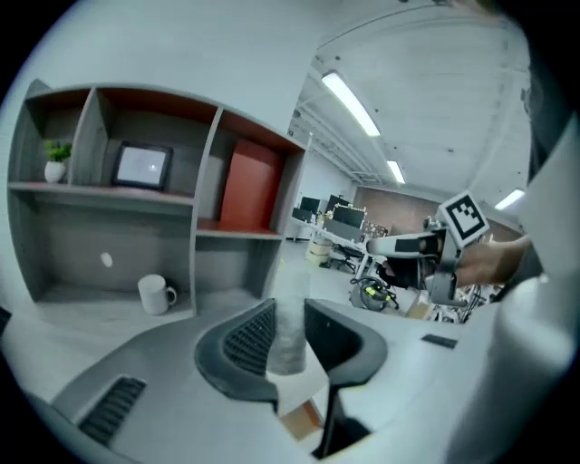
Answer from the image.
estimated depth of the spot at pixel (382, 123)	174cm
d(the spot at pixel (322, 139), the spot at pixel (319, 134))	21cm
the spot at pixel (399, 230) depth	169cm
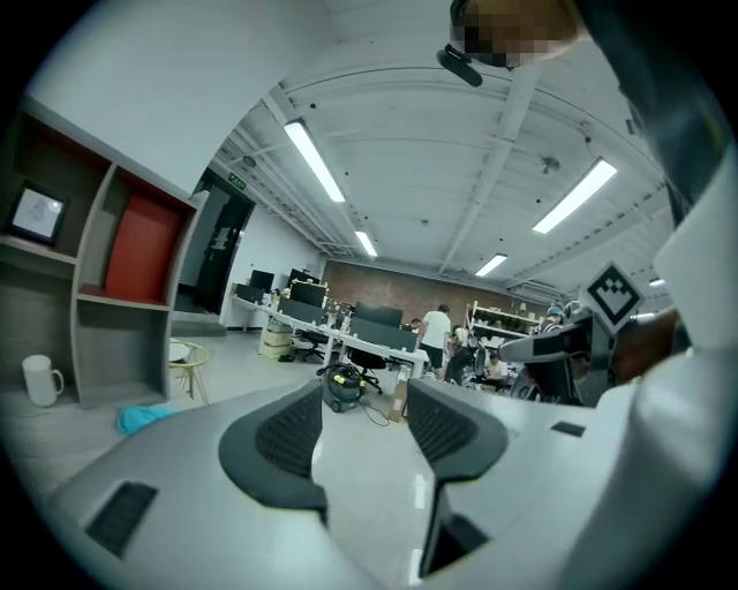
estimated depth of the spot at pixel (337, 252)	523cm
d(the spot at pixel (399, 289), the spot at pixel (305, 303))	307cm
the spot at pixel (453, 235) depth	307cm
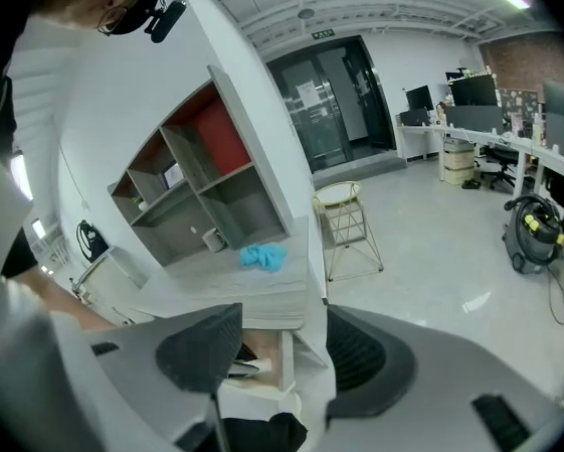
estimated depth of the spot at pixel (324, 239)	164cm
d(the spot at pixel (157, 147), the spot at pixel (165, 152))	5cm
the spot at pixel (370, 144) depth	303cm
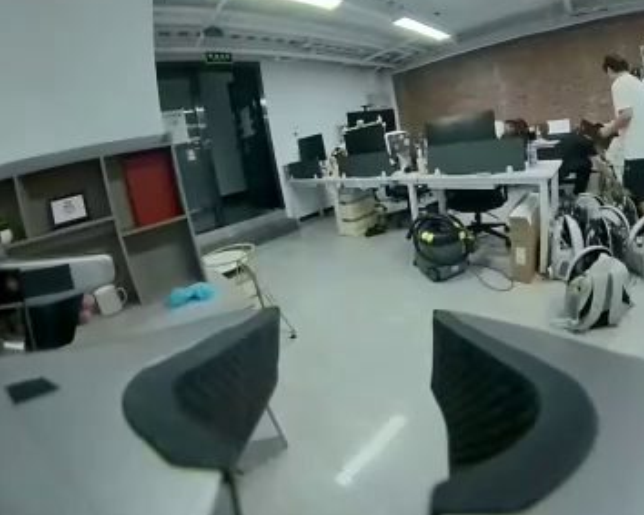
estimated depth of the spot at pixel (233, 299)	96cm
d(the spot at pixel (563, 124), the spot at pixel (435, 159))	302cm
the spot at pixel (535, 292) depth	162cm
